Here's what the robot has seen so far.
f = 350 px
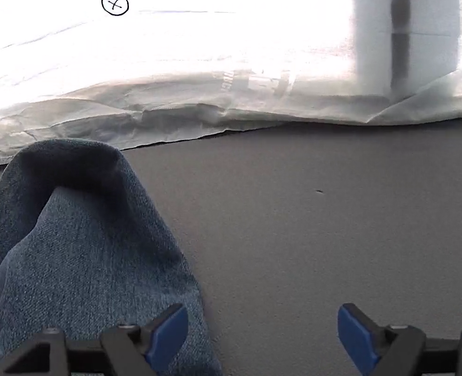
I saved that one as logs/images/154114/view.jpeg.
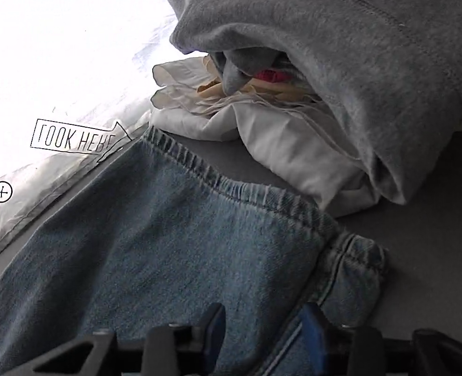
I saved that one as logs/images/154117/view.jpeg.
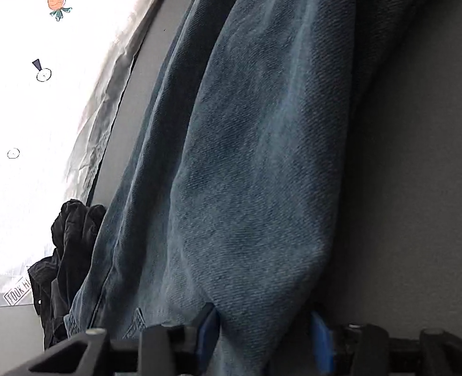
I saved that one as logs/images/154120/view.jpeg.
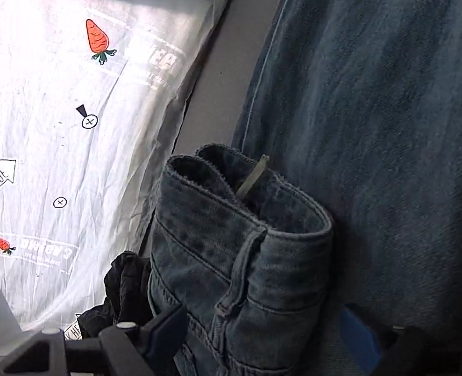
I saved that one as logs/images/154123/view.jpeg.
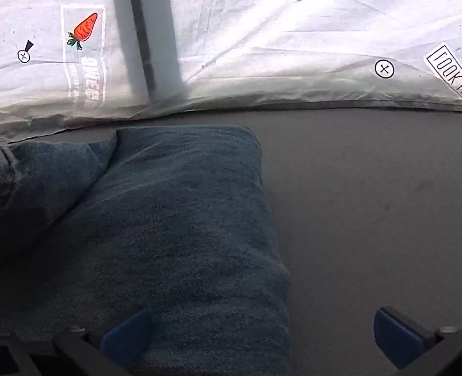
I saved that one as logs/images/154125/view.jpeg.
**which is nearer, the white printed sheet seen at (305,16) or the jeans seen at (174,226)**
the jeans

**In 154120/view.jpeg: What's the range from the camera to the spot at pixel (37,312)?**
741 millimeters

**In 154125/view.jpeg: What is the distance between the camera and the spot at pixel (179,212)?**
172 millimeters

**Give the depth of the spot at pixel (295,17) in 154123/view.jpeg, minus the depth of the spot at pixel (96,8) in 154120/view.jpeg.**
-212 millimeters

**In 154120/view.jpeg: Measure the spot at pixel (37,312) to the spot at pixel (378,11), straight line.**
914 millimeters

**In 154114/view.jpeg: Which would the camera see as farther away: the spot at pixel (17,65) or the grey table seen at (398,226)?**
the spot at pixel (17,65)

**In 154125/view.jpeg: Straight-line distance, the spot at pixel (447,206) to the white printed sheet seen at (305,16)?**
301 millimeters

